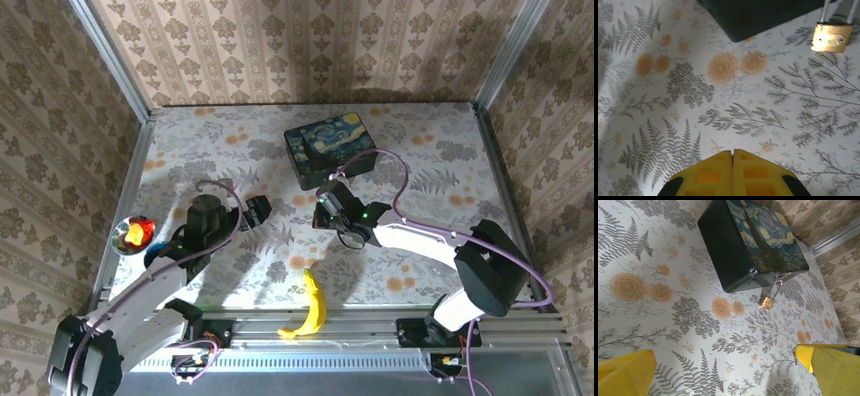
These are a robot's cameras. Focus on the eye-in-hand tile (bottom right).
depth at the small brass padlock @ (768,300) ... 35.5 cm
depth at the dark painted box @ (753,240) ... 28.2 cm
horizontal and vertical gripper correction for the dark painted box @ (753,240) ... right: 3.9 cm, up: 4.0 cm
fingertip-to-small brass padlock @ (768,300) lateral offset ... right: 8.2 cm
